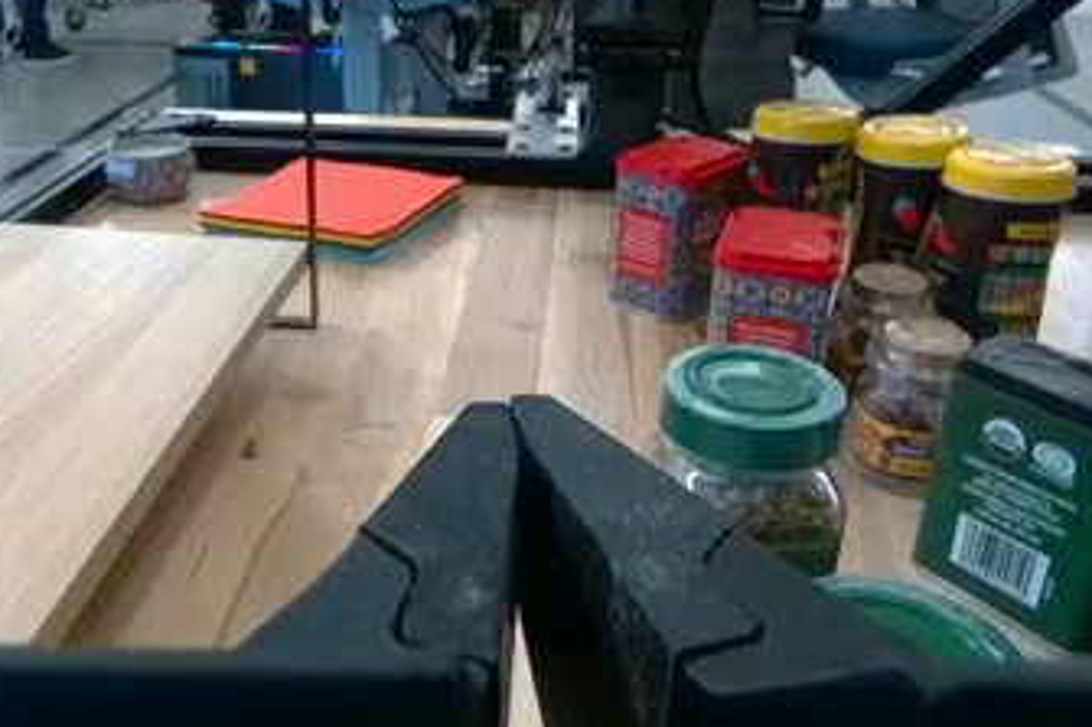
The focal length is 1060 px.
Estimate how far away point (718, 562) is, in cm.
6.8
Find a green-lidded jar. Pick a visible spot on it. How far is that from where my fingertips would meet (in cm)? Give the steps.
Where the fingertips would meet: pixel (499, 444), depth ≈ 11.0 cm
Green-lidded jar: pixel (754, 402), depth ≈ 25.8 cm
Forward = object depth − fingertip depth = 25.8 − 11.0 = 14.8 cm
Right of the fingertips ≈ 7.6 cm
Down from the fingertips ≈ 1.6 cm
Total distance = √(forward² + right² + down²) = √(14.8² + 7.6² + 1.6²) = 16.7 cm
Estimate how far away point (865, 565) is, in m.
0.366
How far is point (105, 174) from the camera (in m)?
0.738
